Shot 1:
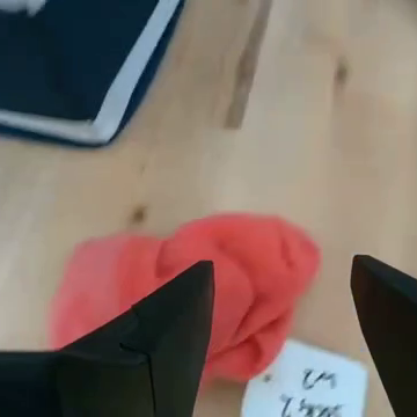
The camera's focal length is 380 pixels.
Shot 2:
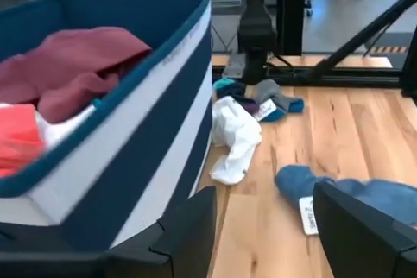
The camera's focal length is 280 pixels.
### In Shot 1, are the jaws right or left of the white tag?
left

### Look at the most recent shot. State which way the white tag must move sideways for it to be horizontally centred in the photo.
left

